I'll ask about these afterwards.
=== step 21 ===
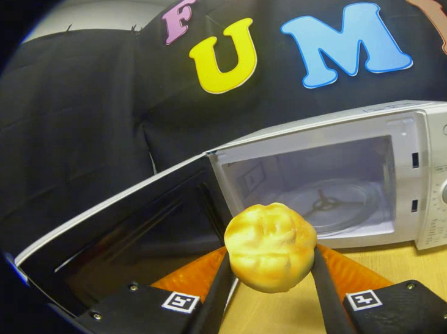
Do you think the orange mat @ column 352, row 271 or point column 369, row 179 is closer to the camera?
the orange mat @ column 352, row 271

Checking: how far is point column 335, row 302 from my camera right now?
5.6 cm

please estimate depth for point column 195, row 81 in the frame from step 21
74.2 cm

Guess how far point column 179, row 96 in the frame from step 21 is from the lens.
81.1 cm

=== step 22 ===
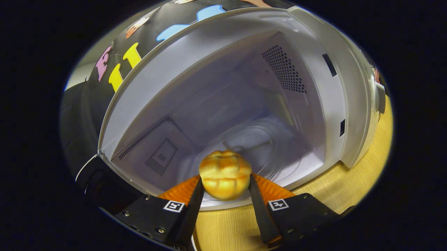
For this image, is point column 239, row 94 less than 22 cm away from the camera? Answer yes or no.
no

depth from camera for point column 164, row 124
32.2 cm

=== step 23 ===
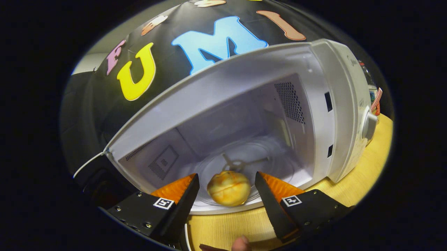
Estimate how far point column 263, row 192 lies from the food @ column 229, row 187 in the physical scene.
5.4 cm

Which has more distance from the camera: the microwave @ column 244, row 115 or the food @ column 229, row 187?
the microwave

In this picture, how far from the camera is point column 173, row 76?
37.7 cm

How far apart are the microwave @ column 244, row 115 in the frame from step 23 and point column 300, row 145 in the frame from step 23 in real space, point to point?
23.1 cm

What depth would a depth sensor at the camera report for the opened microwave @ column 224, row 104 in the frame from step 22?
33.2 cm

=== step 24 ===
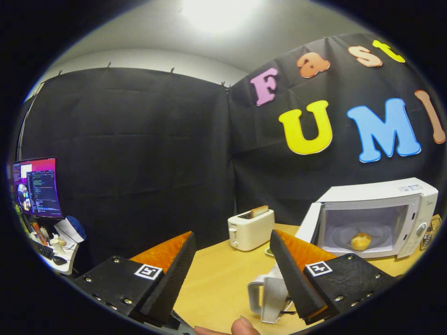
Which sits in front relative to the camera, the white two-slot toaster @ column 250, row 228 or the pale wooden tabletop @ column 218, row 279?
the pale wooden tabletop

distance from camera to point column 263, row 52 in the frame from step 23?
6.7 cm

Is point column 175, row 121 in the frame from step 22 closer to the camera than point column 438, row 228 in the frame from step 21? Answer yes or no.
no

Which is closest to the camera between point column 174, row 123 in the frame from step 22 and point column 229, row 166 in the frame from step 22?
point column 229, row 166 in the frame from step 22

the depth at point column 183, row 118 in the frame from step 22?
35.3 cm

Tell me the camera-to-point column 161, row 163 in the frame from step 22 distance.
25.2 cm

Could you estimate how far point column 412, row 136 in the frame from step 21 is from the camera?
14.7 cm

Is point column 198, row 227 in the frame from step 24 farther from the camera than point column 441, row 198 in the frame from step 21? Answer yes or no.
yes

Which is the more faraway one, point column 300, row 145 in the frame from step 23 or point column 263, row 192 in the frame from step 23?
point column 300, row 145 in the frame from step 23

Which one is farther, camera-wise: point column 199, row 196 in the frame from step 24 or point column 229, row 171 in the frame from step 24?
point column 229, row 171 in the frame from step 24

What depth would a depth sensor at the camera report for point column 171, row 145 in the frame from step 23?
34.1 cm

